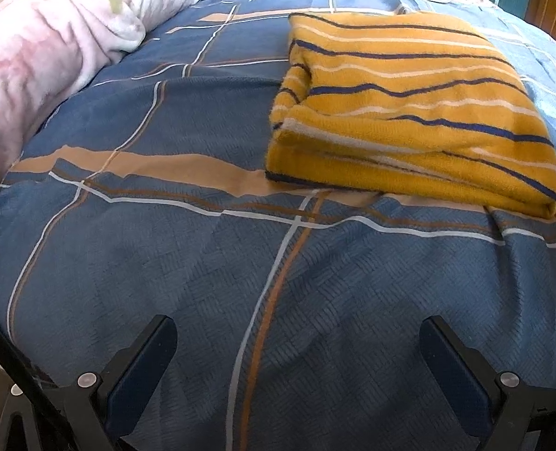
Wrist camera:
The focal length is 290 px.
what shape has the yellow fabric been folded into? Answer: it's folded into a roughly rectangular bundle.
Measure the blue patterned bedspread located at (207, 285) to the point at (311, 69), straight line. (in millimetres) Return JSON. Answer: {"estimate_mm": 145}
Tell me if the point at (243, 268) is farther away than the point at (311, 69). Return JSON. Answer: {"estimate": false}
From this vantage point, how far off is the blue patterned bedspread located at (207, 285) (millimetres)? Return JSON. Answer: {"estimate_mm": 132}
Hey, which is nearer the camera, the point at (315, 37) or the point at (222, 341)? Return JSON. Answer: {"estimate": "point at (222, 341)"}
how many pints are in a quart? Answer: two pints
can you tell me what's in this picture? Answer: a folded mustard-yellow cloth with navy and pale stripes sits on a blue plaid bedspread, with some fluffy pinkish fabric in the corner and two dark gripper fingers in front.
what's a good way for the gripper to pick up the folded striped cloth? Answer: pinch a folded edge and lift gently
